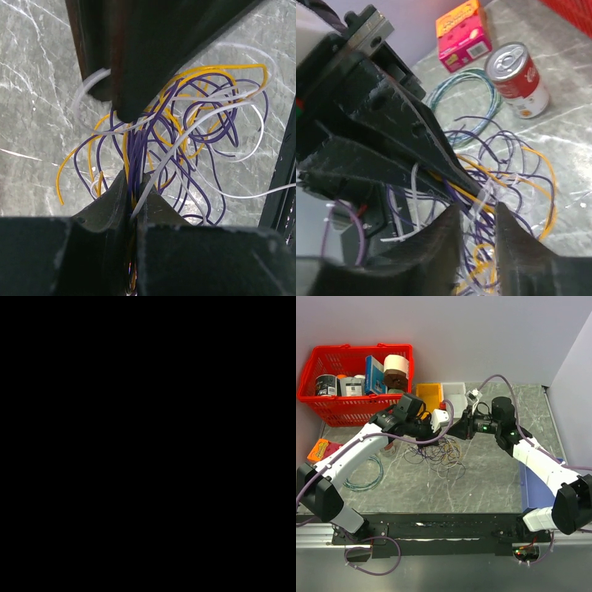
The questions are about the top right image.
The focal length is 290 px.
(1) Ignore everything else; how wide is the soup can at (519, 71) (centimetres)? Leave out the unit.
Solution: 6.2
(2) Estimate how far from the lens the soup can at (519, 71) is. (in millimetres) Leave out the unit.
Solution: 386
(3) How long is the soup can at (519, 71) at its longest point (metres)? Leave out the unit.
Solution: 0.116
